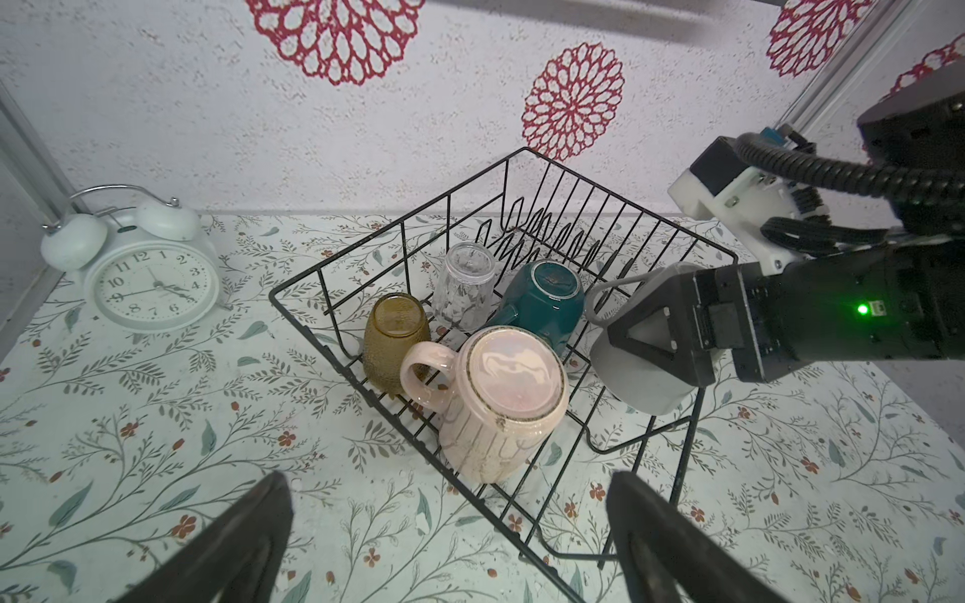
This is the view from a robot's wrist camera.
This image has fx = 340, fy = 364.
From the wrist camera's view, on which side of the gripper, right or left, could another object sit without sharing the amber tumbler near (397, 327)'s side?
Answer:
right
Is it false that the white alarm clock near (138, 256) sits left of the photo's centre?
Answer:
no
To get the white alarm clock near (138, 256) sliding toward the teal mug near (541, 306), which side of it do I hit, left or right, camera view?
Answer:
left
